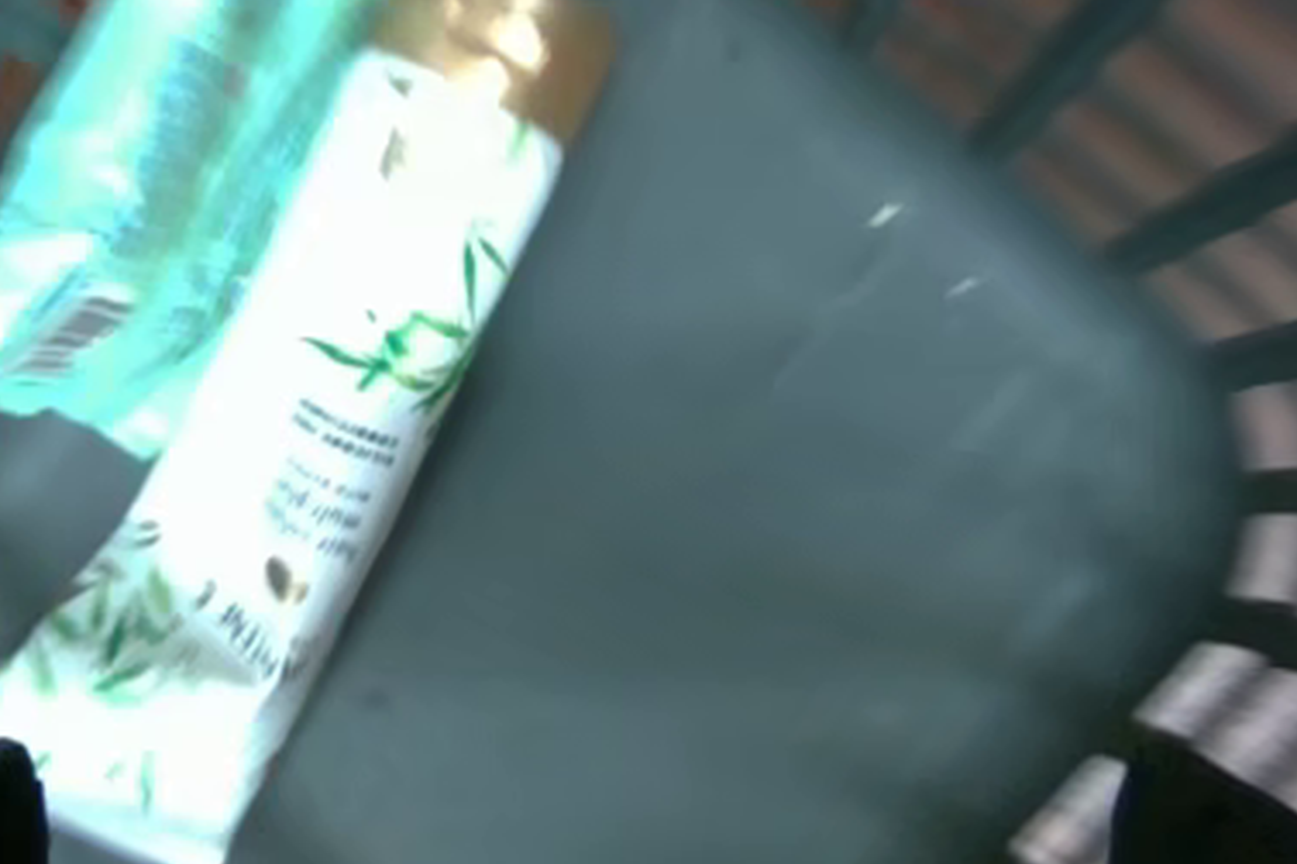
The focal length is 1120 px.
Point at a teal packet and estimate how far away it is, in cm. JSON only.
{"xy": [98, 273], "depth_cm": 20.9}
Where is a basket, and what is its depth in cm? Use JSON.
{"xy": [1223, 25], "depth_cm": 14.6}
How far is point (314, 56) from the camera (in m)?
0.220
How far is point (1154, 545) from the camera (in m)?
0.234
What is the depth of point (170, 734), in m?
0.220
